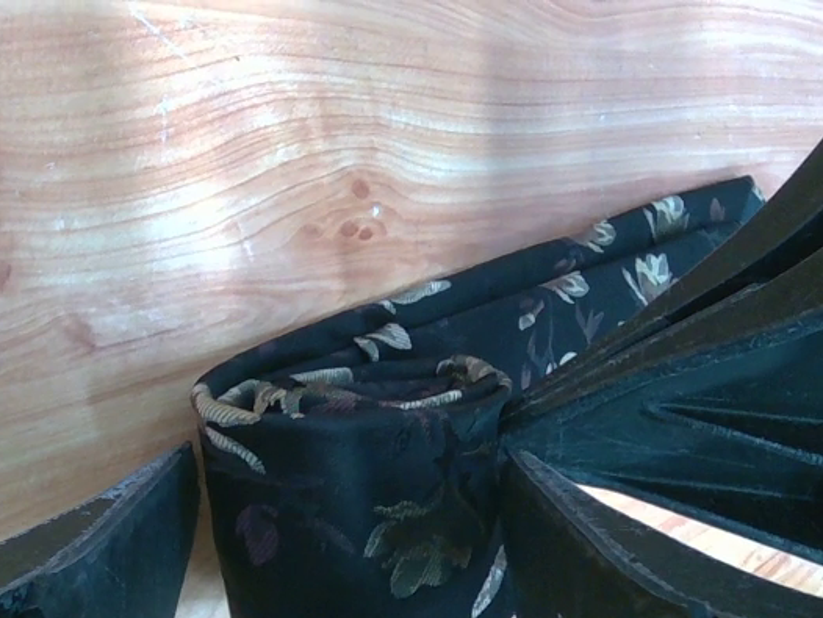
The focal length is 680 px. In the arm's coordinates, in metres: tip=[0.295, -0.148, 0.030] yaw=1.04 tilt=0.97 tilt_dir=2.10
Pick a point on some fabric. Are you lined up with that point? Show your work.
Fabric: pixel (348, 413)
Spot straight below the gripper: (347, 460)
Offset right in the image ≈ -0.016 m
Offset up in the image ≈ 0.014 m
Image right, in the arm's axes = (cos(yaw), sin(yaw)) = (cos(1.04), sin(1.04)) = (0.506, 0.862)
Image up, in the arm's axes = (-sin(yaw), cos(yaw)) = (-0.862, 0.506)
Move = offset right × image right + offset up × image up = -0.016 × (0.506, 0.862) + 0.014 × (-0.862, 0.506) = (-0.020, -0.007) m
Target = tip + move = (0.295, -0.148) + (-0.020, -0.007) = (0.275, -0.155) m
Length of the move = √((-0.020)² + (-0.007)²) = 0.021 m
Lined up (within 0.02 m)? 0.021 ≥ 0.02, so no
